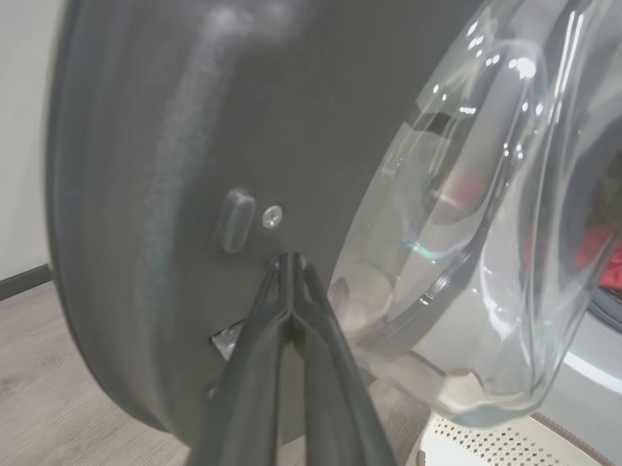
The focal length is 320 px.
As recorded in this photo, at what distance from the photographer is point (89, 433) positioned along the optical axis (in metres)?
0.470

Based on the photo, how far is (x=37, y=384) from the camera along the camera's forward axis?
51.0 cm

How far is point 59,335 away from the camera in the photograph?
59.7 cm

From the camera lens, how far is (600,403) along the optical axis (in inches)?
17.81

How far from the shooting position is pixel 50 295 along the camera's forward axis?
2.189 ft

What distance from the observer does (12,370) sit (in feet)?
1.697

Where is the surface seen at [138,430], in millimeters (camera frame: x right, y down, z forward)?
(-284, 326, 491)

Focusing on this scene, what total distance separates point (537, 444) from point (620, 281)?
0.939 ft

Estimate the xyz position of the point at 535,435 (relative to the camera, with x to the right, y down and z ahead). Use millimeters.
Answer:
(359, 325, 485)

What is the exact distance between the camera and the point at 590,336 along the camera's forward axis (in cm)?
45.2

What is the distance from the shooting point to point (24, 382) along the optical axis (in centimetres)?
50.6

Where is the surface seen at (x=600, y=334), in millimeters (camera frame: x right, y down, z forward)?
(416, 146, 444)

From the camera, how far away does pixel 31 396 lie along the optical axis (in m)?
0.491
